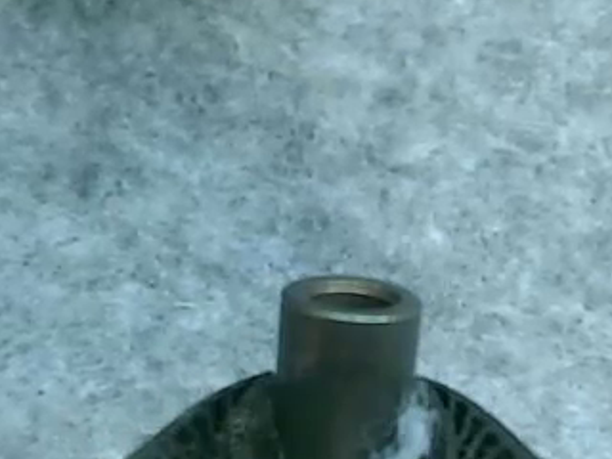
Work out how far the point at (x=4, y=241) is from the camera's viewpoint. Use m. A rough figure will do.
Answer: That's 0.16 meters.
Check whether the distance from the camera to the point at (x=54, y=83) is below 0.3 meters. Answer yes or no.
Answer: yes
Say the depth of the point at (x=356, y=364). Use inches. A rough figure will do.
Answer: 4 inches from the camera.
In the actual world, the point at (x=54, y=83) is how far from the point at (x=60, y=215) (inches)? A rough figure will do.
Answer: Straight line: 1 inch.
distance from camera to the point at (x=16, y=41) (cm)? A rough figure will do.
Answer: 16 centimeters, roughly.
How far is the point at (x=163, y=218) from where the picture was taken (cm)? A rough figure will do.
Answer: I'd estimate 16 centimeters.
